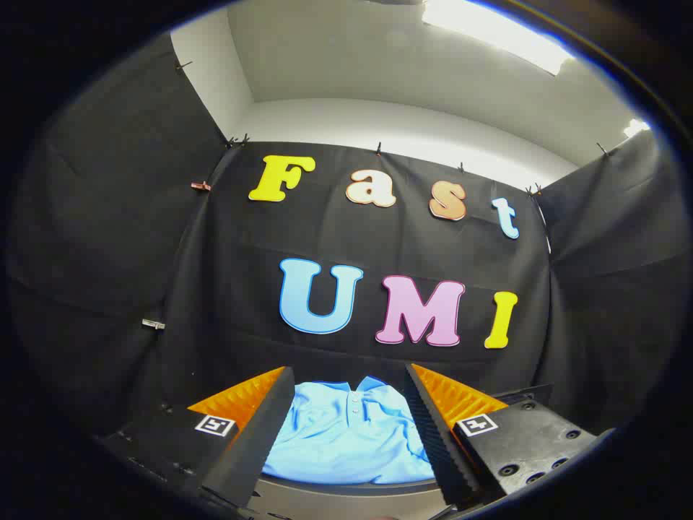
### Can you see whether point x=234, y=238 or the light blue polo shirt is farther from the camera?
Point x=234, y=238

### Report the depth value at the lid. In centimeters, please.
Not in view

